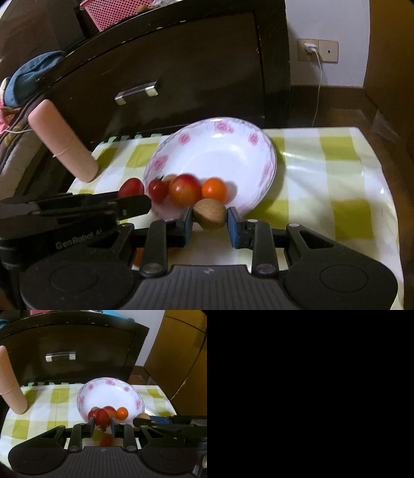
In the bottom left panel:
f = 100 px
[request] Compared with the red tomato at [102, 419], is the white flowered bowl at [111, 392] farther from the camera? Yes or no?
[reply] yes
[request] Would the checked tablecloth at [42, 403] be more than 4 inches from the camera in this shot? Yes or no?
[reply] yes
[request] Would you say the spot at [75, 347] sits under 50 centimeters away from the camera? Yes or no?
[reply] yes
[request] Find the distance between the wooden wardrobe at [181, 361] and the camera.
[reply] around 49 centimeters
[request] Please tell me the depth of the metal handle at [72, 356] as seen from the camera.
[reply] around 26 centimeters
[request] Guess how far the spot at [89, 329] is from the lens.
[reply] around 22 centimeters
